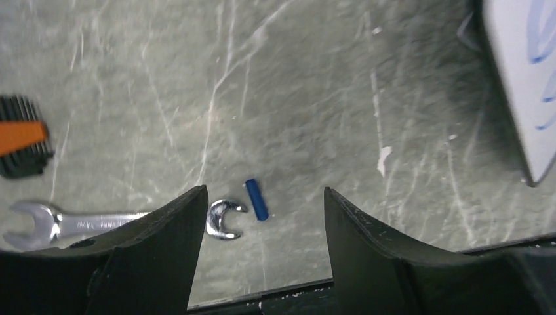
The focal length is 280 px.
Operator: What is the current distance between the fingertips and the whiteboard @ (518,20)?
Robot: 15.4 cm
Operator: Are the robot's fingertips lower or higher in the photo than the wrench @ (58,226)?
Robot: higher
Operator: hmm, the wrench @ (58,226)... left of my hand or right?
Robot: left
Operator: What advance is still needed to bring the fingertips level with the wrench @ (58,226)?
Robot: 3.7 cm
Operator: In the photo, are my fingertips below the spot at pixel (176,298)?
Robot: no
